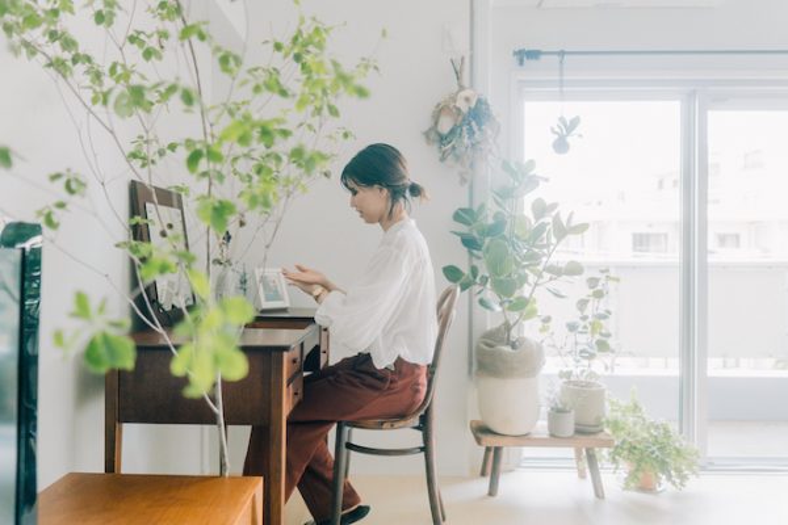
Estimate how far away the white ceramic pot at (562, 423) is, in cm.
269.7
